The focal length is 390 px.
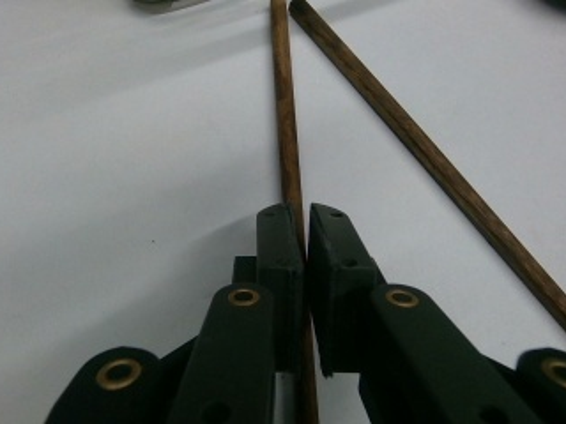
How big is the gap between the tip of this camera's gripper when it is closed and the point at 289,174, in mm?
23

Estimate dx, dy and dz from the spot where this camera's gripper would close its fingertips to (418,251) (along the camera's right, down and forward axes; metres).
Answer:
(0.037, 0.005, 0.007)

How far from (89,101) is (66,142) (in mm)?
18

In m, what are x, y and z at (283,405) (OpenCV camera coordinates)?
(0.000, 0.043, 0.084)

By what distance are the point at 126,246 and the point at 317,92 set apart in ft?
0.284

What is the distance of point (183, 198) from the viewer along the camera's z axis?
11.7 centimetres

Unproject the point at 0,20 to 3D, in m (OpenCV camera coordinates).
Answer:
(-0.106, -0.072, 0.138)

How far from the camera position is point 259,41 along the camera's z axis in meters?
0.151

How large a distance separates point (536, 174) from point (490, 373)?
112mm

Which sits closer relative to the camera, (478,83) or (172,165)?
(172,165)

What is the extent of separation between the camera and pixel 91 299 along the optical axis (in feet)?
0.331

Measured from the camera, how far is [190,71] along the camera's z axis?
5.50 inches

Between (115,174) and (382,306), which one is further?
(115,174)

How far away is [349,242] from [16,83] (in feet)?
0.411

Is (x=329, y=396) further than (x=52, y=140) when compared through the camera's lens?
No

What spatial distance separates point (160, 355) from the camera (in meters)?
0.097

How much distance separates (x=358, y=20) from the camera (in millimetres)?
163

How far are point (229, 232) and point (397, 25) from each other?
0.118 metres

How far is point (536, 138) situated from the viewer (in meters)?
0.148

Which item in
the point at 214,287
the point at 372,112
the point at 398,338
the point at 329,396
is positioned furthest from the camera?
the point at 372,112

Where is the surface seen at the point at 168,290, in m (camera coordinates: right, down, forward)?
(-0.032, 0.022, 0.105)

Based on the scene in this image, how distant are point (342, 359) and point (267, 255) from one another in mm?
26

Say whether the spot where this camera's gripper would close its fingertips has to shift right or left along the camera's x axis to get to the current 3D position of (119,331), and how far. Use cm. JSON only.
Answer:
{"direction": "left", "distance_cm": 4.7}

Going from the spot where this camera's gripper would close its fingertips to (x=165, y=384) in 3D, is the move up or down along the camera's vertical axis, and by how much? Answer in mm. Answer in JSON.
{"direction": "down", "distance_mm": 19}

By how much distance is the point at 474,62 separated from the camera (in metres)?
0.162

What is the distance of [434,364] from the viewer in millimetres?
56

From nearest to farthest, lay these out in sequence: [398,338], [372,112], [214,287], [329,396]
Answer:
1. [398,338]
2. [329,396]
3. [214,287]
4. [372,112]
